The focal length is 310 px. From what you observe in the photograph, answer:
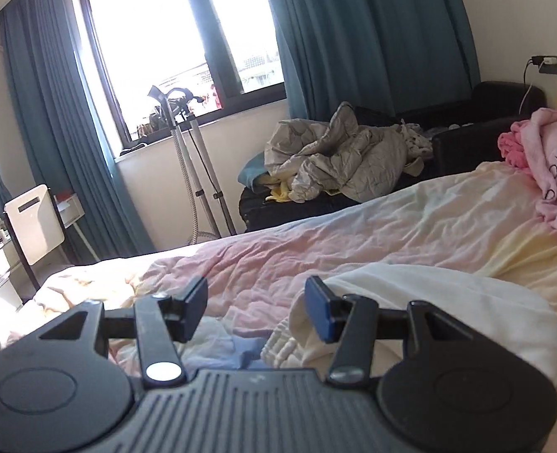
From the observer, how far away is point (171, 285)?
0.61 m

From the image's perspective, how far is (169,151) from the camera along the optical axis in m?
1.81

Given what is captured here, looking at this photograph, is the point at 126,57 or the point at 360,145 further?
the point at 126,57

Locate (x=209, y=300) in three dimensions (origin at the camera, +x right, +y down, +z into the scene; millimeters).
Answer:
(-128, 142, 569)

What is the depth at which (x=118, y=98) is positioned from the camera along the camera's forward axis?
185.5 cm

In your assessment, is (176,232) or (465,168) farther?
(176,232)

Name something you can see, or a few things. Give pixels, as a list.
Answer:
- cream white garment [470,294]

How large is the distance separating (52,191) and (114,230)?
0.59m

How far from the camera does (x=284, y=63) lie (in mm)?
1506

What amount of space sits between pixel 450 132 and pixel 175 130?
1271 millimetres

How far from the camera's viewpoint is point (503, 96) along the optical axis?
4.031ft

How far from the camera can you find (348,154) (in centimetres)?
126.5

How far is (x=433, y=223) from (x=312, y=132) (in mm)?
1016

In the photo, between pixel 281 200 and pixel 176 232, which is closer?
pixel 281 200

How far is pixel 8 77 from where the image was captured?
1436 mm

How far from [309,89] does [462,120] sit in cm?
98.0

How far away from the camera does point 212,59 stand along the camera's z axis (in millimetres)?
1702

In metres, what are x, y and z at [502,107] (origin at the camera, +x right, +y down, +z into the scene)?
(1.221, -0.606, 1.259)
